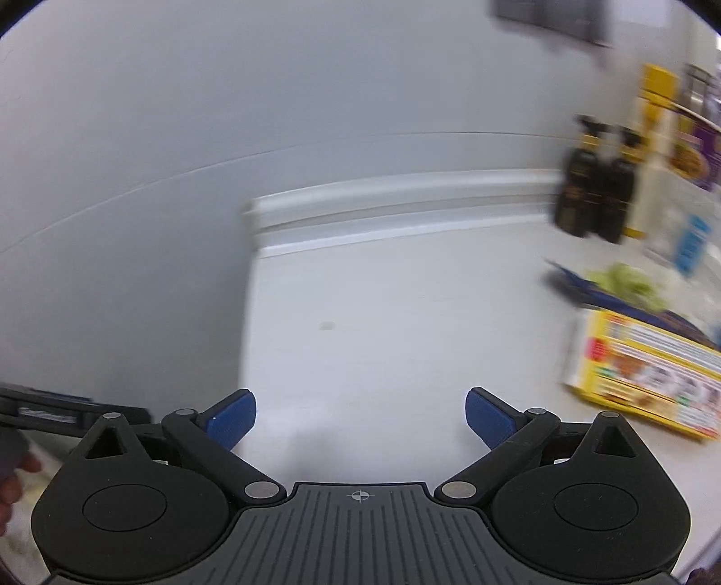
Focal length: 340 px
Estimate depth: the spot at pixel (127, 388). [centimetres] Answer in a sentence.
In this image, the depth of the spot at pixel (127, 388) is roughly 49.5 cm.
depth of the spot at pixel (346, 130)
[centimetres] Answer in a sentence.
The distance between the lens and the spot at pixel (346, 130) is 30.8 cm.
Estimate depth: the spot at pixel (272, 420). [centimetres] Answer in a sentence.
Relative to the camera, the spot at pixel (272, 420) sits at a depth of 21.2 cm.
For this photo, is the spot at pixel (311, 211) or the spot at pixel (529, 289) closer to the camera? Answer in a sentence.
Depth-wise, of the spot at pixel (311, 211) and the spot at pixel (529, 289), the nearer is the spot at pixel (529, 289).
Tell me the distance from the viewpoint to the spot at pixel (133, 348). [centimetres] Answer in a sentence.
Relative to the camera, the spot at pixel (133, 348) sits at a depth of 43.8 cm.
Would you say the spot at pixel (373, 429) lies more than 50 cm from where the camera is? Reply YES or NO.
NO
